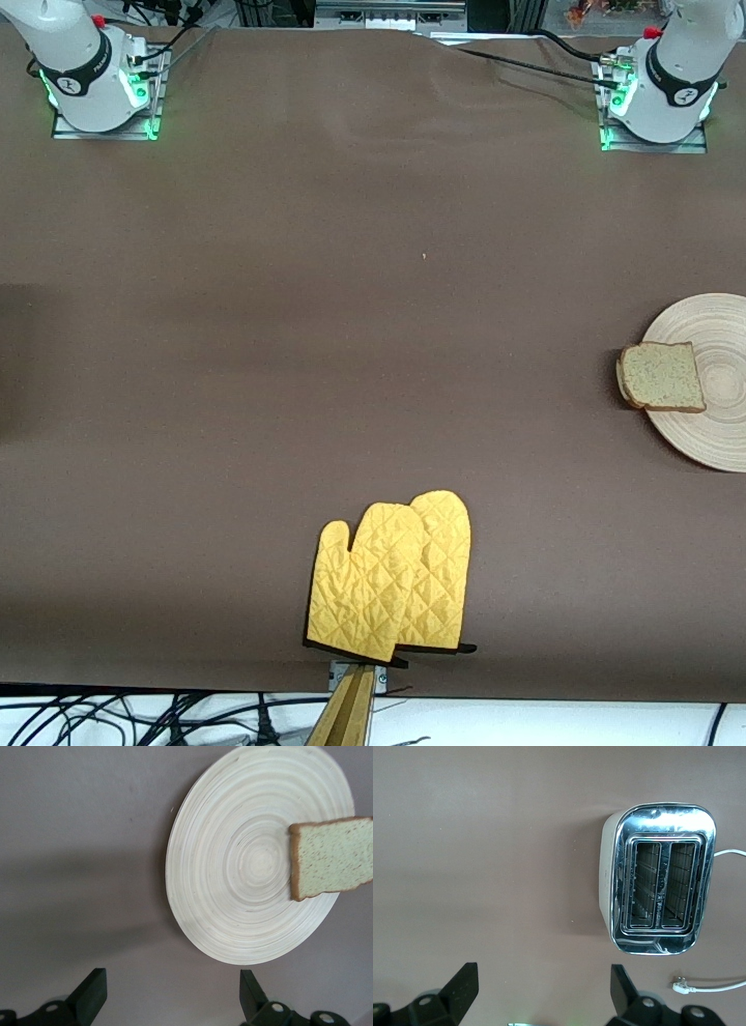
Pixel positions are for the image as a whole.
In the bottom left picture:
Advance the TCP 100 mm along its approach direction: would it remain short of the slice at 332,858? yes
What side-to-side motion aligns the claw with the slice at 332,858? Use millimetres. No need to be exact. Seen from the wrist camera, the slice at 332,858 is offset from the fingertips by 217 mm to the right.
